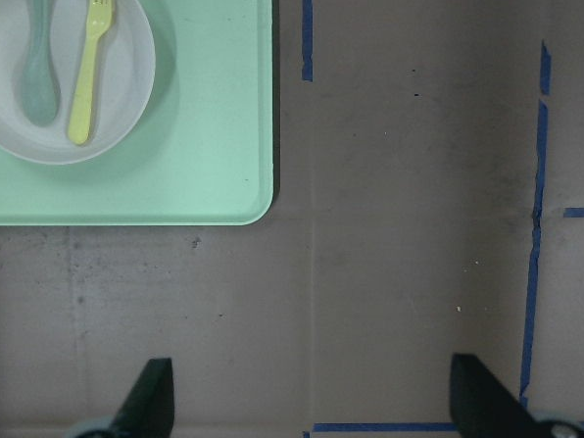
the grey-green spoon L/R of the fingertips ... left
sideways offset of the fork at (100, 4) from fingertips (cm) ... 18.1 left
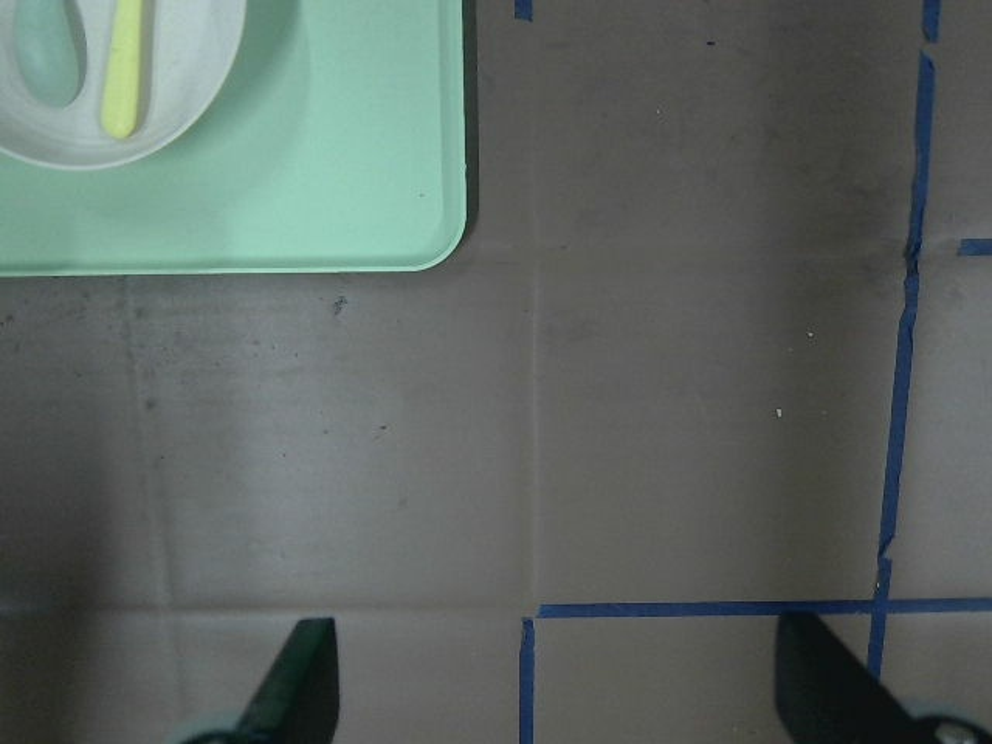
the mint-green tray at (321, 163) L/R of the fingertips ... left
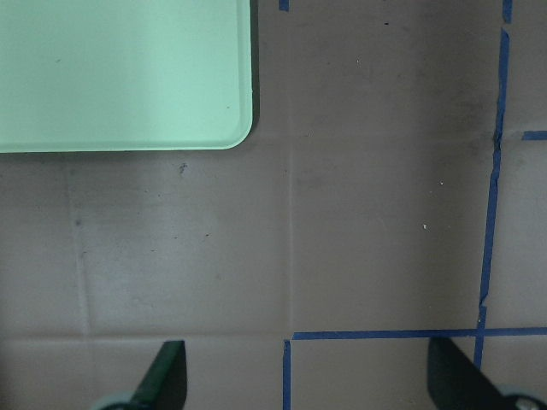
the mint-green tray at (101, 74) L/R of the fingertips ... left
